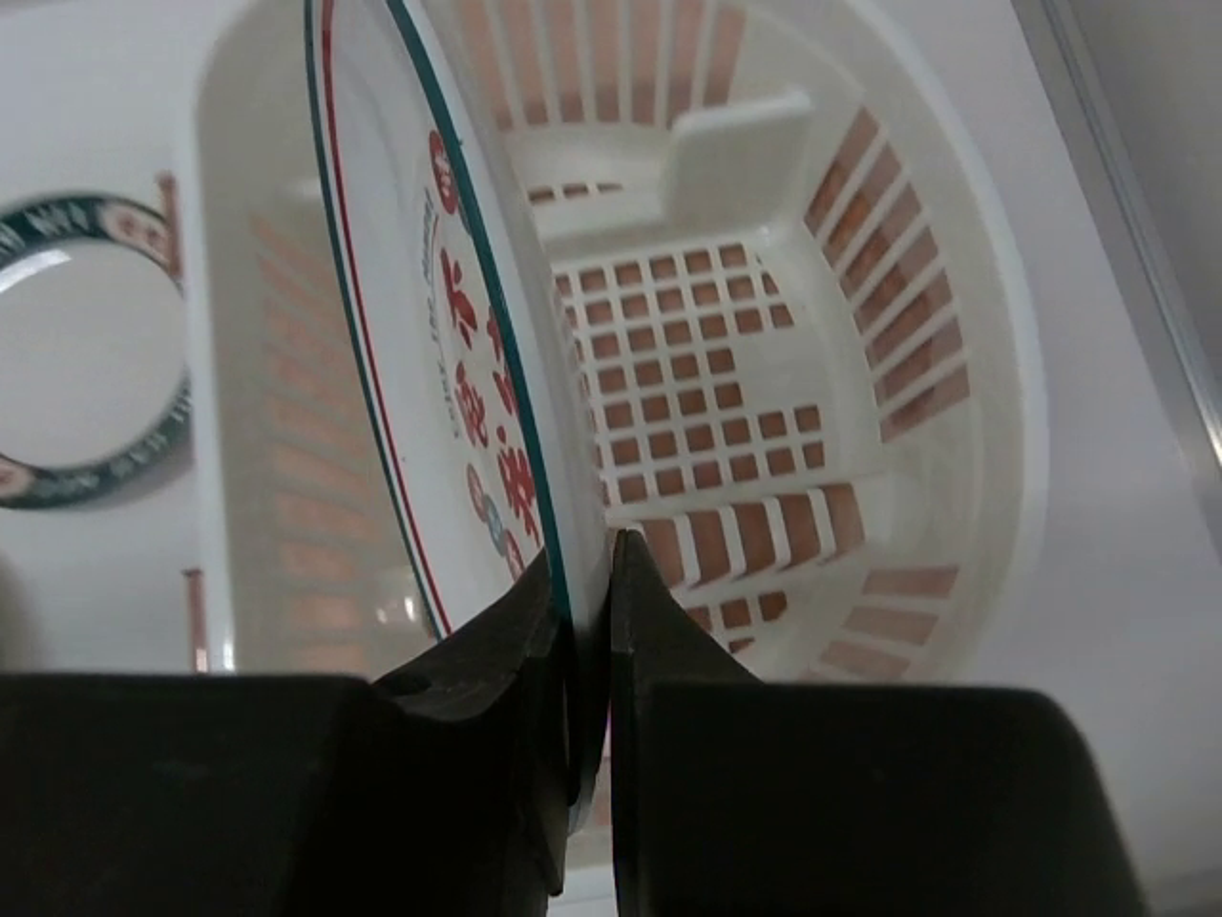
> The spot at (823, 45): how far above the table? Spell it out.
Six inches
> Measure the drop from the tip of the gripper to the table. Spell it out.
Eleven inches
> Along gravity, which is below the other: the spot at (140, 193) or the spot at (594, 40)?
The spot at (140, 193)
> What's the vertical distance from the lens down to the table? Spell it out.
Seventeen inches
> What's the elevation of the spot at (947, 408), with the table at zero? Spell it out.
Four inches
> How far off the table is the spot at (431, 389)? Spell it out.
Eight inches
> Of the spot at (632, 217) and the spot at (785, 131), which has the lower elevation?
The spot at (632, 217)
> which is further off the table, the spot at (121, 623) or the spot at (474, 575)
The spot at (474, 575)
